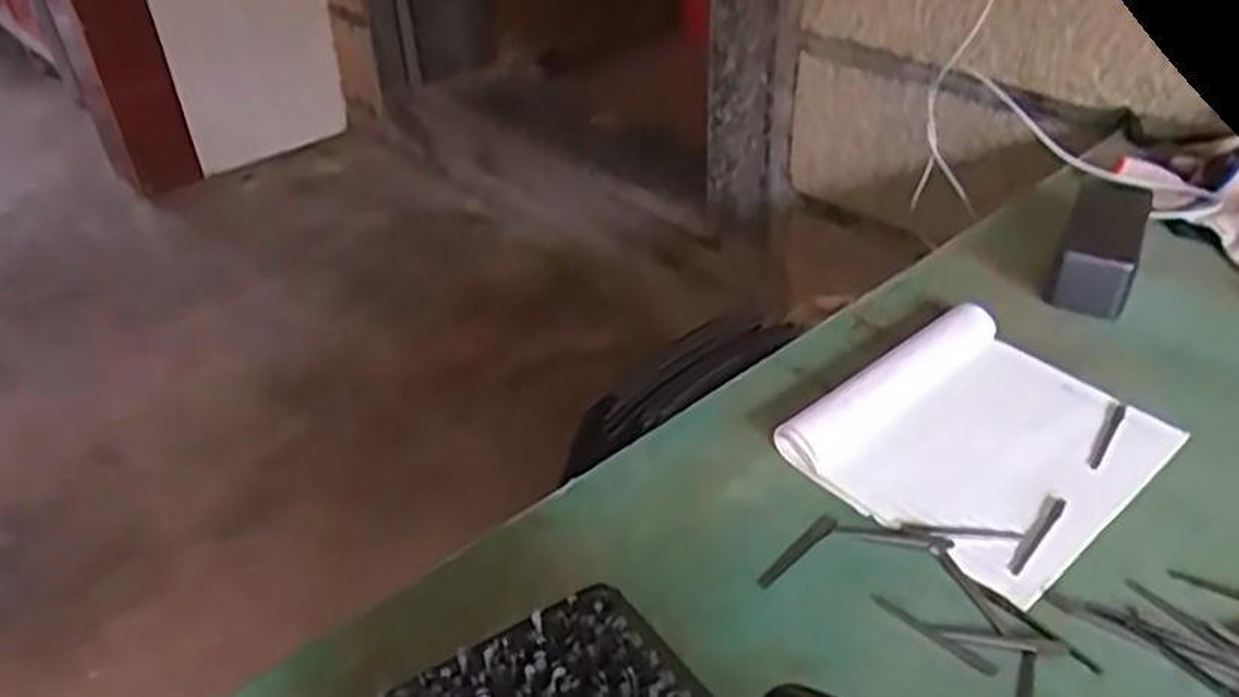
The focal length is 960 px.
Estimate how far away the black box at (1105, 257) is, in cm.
72.6
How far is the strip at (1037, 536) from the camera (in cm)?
53.4
